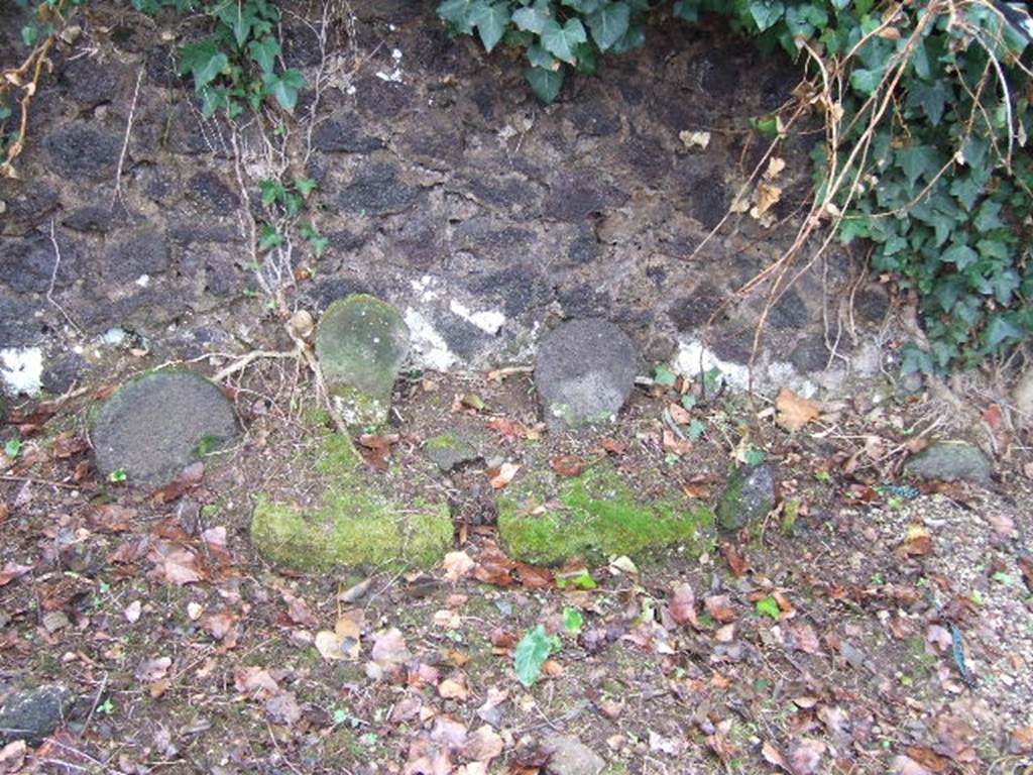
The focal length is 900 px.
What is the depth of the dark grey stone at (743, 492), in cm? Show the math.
Opposite edges: (765, 461), (731, 532)
Actual size ≈ 28.1 cm
Apparent size = √((765 − 731)² + (532 − 461)²) = 79 px
Distance = focal length × actual size / apparent size = 900 × 28.1 / 79 = 320.1 cm
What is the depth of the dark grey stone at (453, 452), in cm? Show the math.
Opposite edges: (429, 459), (476, 440)
Actual size ≈ 18.7 cm
Apparent size = √((476 − 429)² + (459 − 440)²) = 51 px
Distance = focal length × actual size / apparent size = 900 × 18.7 / 51 = 330.0 cm
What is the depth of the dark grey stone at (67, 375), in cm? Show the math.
Opposite edges: (43, 373), (84, 372)
Actual size ≈ 15.5 cm
Apparent size = √((84 − 43)² + (373 − 372)²) = 41 px
Distance = focal length × actual size / apparent size = 900 × 15.5 / 41 = 340.2 cm
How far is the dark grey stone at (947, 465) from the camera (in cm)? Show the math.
Opposite edges: (905, 462), (991, 468)
Actual size ≈ 33.2 cm
Apparent size = √((991 − 905)² + (468 − 462)²) = 86 px
Distance = focal length × actual size / apparent size = 900 × 33.2 / 86 = 347.4 cm
